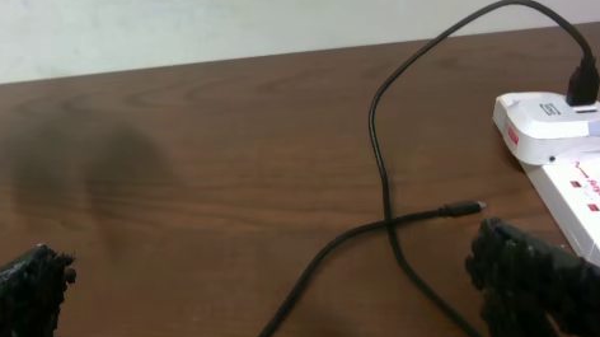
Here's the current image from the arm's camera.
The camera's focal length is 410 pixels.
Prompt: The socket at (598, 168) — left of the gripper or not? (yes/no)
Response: no

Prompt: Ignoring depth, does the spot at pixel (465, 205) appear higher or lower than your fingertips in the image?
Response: higher

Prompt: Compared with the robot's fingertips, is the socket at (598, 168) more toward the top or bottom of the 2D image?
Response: top

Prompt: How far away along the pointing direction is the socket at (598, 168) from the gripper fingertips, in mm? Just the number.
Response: 172

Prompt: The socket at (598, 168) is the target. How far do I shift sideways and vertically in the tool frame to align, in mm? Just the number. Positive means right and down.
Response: (238, 76)

